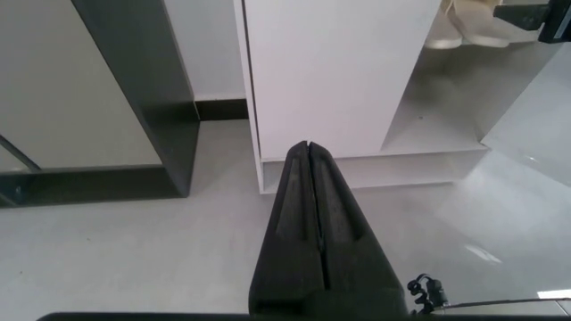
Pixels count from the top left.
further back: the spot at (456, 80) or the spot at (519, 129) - the spot at (456, 80)
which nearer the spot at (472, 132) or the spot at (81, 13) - the spot at (81, 13)
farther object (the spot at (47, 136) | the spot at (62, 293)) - the spot at (62, 293)
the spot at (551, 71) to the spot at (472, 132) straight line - 198 mm
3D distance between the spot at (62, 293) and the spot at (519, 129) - 969 mm
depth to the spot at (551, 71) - 470 mm
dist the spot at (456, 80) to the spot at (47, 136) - 886 mm
